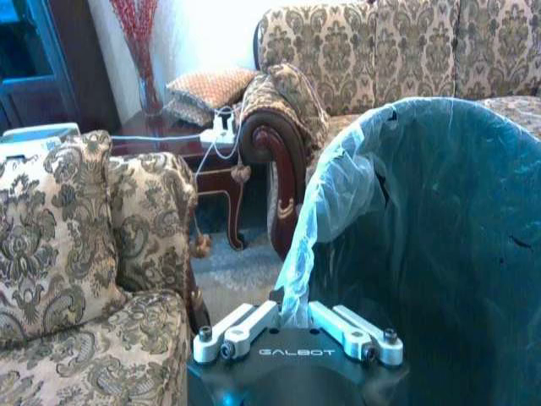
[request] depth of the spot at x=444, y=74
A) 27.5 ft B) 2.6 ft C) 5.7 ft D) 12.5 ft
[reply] C
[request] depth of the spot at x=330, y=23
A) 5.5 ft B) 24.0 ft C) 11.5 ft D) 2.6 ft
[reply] A
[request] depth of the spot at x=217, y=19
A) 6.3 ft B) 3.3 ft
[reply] A
